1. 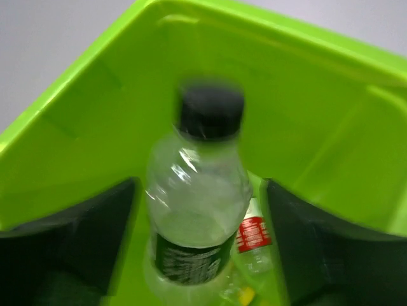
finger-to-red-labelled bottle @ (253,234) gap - 0.324m.
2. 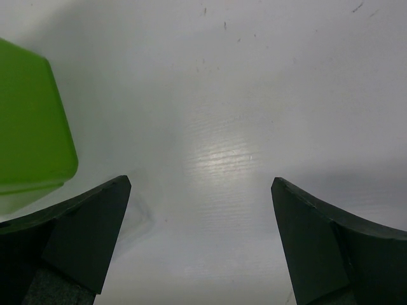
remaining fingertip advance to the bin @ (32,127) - 0.163m.
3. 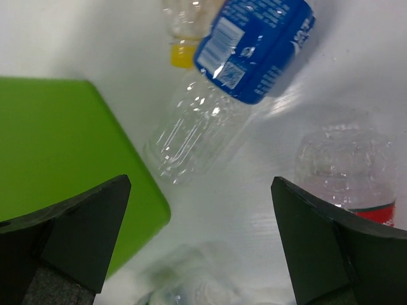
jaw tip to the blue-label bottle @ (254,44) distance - 0.091m.
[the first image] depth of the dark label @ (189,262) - 0.180m.
